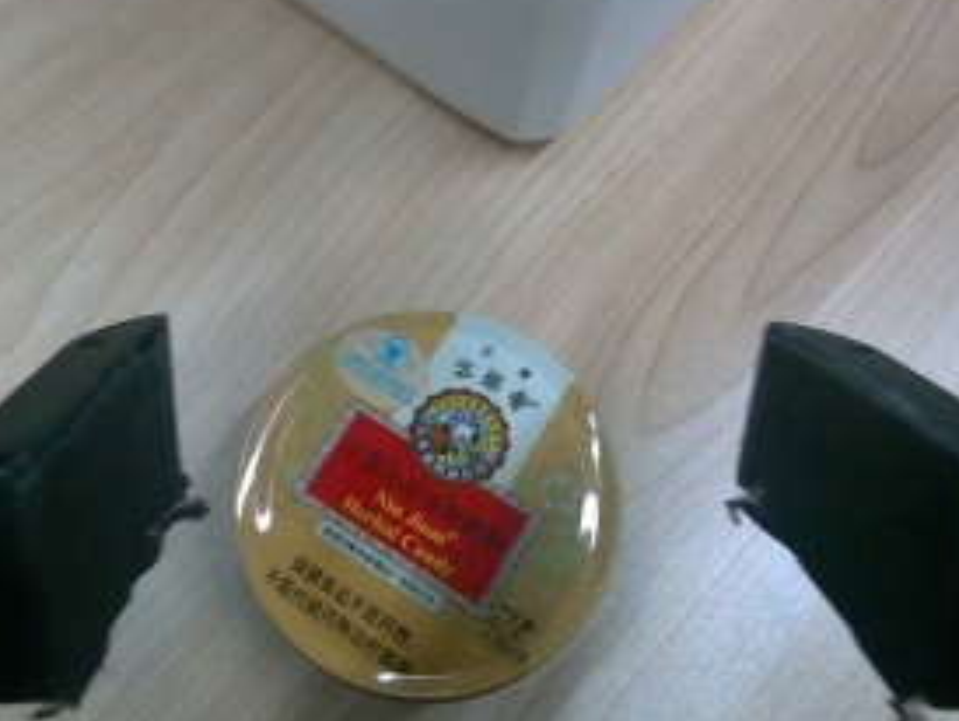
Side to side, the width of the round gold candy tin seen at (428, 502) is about 7 cm.
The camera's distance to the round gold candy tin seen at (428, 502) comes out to 14 cm.
